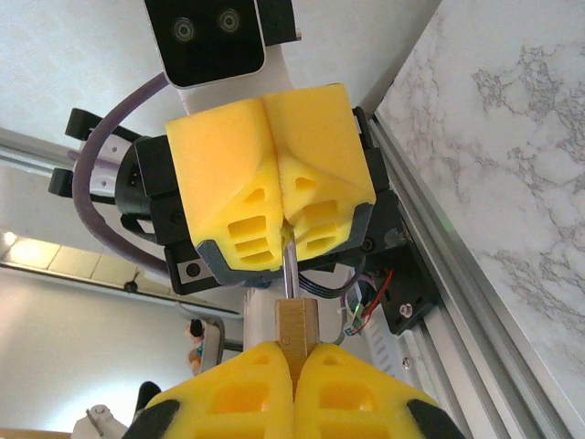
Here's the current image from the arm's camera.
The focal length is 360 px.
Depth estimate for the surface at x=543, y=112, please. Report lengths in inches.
The camera is 11 inches from the surface at x=543, y=112.

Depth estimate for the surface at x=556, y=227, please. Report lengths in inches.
The camera is 10 inches from the surface at x=556, y=227.

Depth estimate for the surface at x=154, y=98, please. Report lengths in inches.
The camera is 24 inches from the surface at x=154, y=98.

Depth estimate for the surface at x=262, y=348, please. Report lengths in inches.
The camera is 3 inches from the surface at x=262, y=348.

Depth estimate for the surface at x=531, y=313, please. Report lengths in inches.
The camera is 10 inches from the surface at x=531, y=313.

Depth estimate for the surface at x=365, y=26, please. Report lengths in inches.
The camera is 22 inches from the surface at x=365, y=26.

